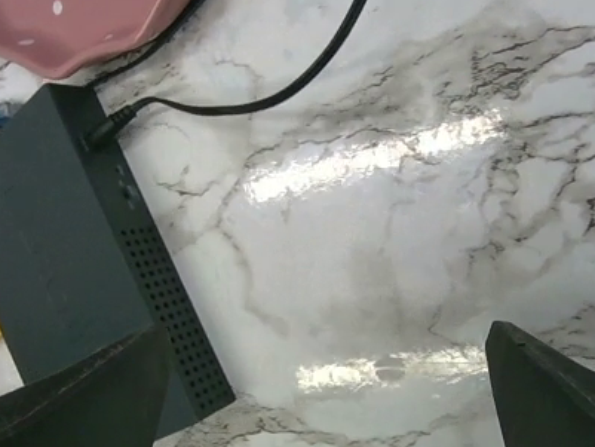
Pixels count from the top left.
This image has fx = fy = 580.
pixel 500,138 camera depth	18.7 centimetres
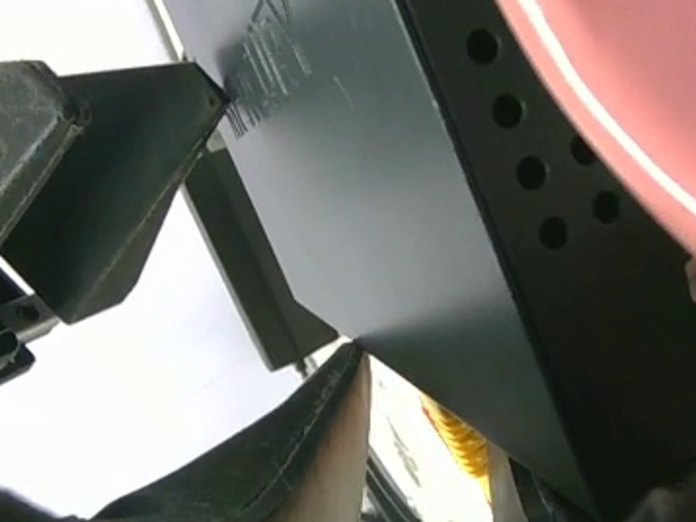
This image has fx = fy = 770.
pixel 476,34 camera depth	6.6 centimetres
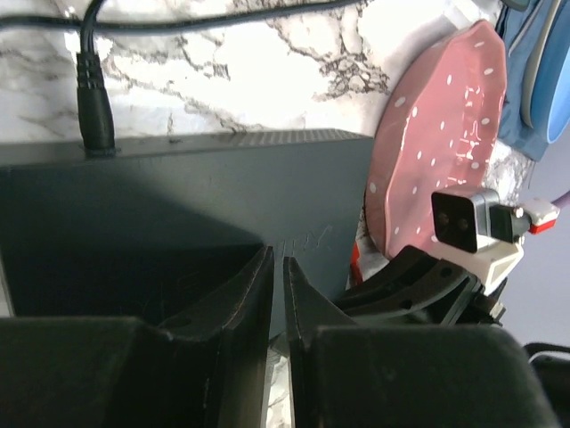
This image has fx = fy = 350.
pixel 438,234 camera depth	26.7 centimetres
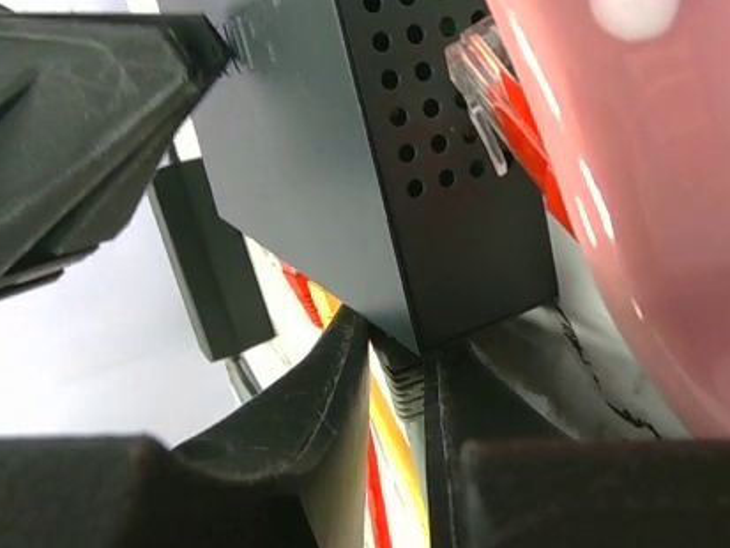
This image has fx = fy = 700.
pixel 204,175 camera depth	36.8 centimetres
